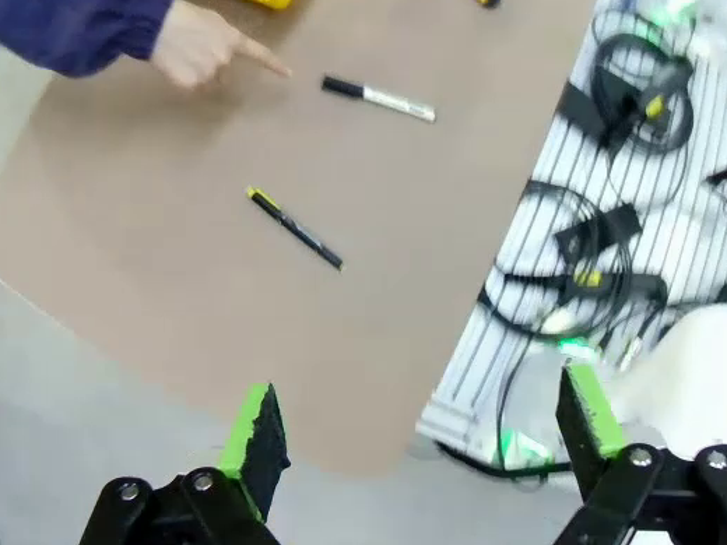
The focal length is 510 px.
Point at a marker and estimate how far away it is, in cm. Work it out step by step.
Location: (255, 194)
Edge pixels: (248, 188), (341, 267)
Size in the image = √((341 - 248)² + (267 - 188)²) = 122 px
True size ≈ 13.1 cm
Depth = focal length × true size / size in the image = 510 × 13.1 / 122 = 54.8 cm
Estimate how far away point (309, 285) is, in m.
0.531
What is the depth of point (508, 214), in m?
0.565
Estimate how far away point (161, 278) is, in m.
0.515
